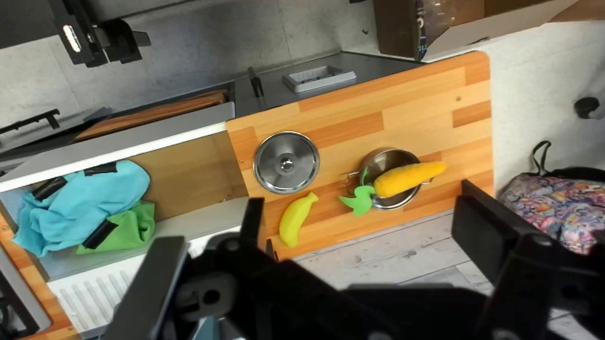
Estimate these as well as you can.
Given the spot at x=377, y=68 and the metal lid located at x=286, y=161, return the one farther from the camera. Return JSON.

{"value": "spot at x=377, y=68"}

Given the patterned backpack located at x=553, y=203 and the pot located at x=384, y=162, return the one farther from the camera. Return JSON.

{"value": "patterned backpack"}

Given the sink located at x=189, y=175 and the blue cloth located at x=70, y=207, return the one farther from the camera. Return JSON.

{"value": "sink"}

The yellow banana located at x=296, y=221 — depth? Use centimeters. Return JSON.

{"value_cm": 52.8}

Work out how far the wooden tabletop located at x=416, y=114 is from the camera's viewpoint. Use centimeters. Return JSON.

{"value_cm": 52.1}

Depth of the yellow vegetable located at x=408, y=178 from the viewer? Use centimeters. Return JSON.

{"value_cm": 49.7}

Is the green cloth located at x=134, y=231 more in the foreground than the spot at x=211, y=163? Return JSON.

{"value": true}

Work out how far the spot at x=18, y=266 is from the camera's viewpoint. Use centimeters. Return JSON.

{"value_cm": 50.1}

